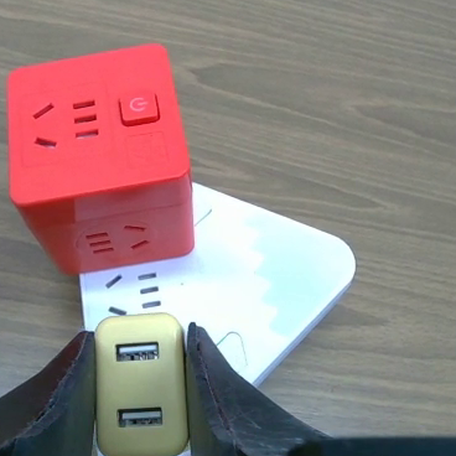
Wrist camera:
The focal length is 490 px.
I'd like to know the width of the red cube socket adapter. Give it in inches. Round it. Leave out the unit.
2
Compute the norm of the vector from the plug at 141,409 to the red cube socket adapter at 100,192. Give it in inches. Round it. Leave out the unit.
3
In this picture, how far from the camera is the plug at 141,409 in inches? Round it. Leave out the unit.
5
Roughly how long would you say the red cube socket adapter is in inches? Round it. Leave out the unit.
3
